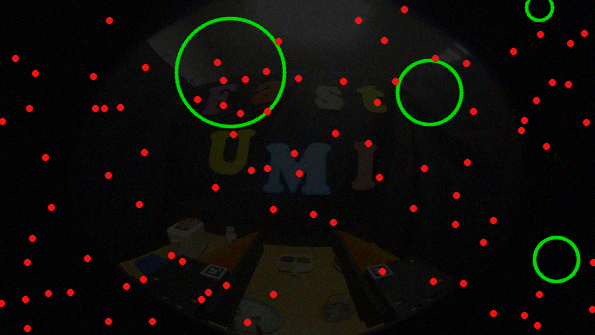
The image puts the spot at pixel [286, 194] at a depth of 74.0 centimetres.
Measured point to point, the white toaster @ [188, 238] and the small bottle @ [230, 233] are 19.9 centimetres apart.
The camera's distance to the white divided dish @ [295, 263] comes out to 56.2 centimetres.
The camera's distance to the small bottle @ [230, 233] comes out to 56.0 centimetres.
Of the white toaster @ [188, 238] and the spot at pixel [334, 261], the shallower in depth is the white toaster @ [188, 238].
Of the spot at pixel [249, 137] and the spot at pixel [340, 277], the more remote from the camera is the spot at pixel [249, 137].
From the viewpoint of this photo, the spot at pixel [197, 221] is 58.8 centimetres away.
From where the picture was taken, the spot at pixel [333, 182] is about 73.2 centimetres away.
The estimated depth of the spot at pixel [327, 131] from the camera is 73.1 centimetres.
